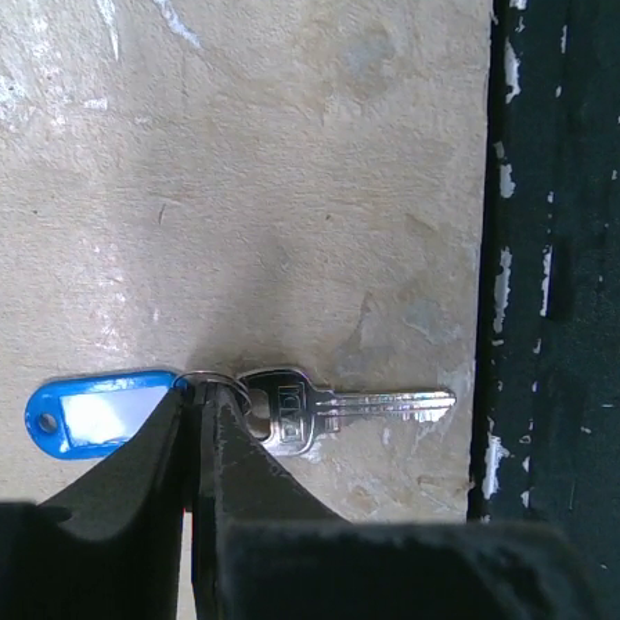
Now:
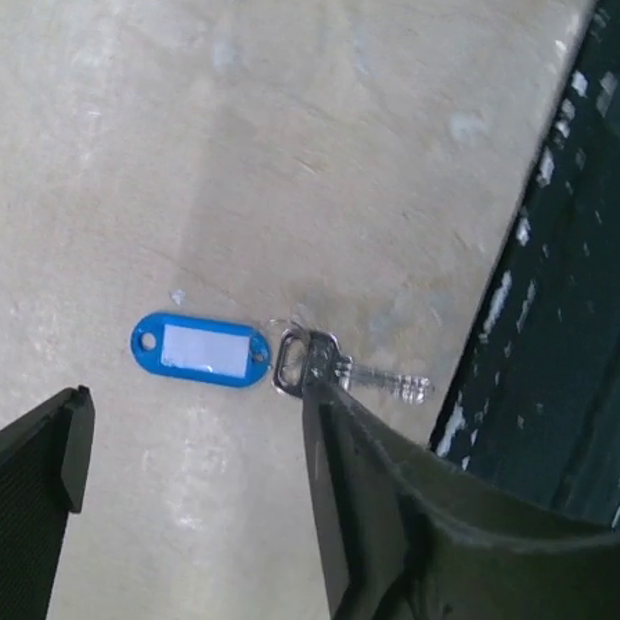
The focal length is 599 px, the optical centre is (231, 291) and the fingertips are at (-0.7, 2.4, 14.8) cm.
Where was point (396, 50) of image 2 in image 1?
out of view
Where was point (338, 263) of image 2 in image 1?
[264, 308]
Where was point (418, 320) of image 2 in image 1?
[401, 345]
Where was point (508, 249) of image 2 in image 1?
[492, 215]
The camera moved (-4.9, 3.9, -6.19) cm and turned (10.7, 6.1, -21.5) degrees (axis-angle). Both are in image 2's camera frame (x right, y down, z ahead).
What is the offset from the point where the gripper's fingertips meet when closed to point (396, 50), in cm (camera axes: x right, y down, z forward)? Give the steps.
Same point in image 1: out of view, so can't triangulate
Depth by eye: about 18.9 cm
Right of the camera = (x - centre x) * depth / focal length = (396 - 231) * 18.9 / 599 = 5.2 cm
Down from the camera = (y - centre y) * depth / focal length = (50 - 291) * 18.9 / 599 = -7.6 cm
From the fingertips = (right, down, depth) - fingertips = (5.2, -7.6, 18.9) - (-0.7, 2.4, 14.8) = (5.9, -10.0, 4.1) cm
Would the fingertips close on that exact spot? no
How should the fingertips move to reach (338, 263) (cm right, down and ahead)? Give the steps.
Same point in image 1: (264, 308)
Lens distortion: small
Corrected for the turn = (264, 308) rotated by (-10.7, -6.1, 21.5) degrees = (172, 419)
Shift in x = 172 - 338 = -166 px
Pixels from centre = 172 - 231 = -59 px
Depth = (focal length * move right - pixels from centre * move ahead) / shift = (599 * (-4.9) - (-59) * (-6.19)) / (-166) = (-2935.1 - 365.21) / (-166) = -3300.31 / (-166) = 19.9 cm
Right of the camera = (x - centre x) * depth / focal length = (338 - 231) * 19.9 / 599 = 3.6 cm
Down from the camera = (y - centre y) * depth / focal length = (263 - 291) * 19.9 / 599 = -0.9 cm
From the fingertips = (right, down, depth) - fingertips = (3.6, -0.9, 19.9) - (-0.7, 2.4, 14.8) = (4.3, -3.3, 5.1) cm
Would the fingertips close on that exact spot? no
